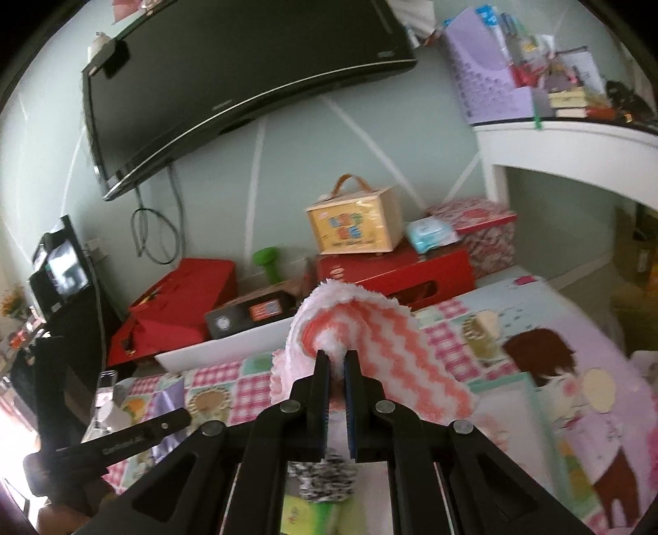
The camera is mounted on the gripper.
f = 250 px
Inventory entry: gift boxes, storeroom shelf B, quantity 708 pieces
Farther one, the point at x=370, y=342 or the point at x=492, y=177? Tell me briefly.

The point at x=492, y=177 is deeper.

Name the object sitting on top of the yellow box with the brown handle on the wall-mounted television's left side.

No such box there; it's right of the TV's cables.

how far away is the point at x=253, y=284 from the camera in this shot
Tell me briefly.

The camera is 76.7cm from the point at x=253, y=284.

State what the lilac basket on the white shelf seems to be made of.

Plastic.

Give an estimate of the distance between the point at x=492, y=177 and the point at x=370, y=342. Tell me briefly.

My estimate is 68.5cm.

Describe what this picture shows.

A black gripper reaches toward a pink and white zigzag-patterned cloth on a cluttered, colourfully printed surface, with boxes behind it and a flat screen on the wall above.

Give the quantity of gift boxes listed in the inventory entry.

The entry lists 708 pieces.

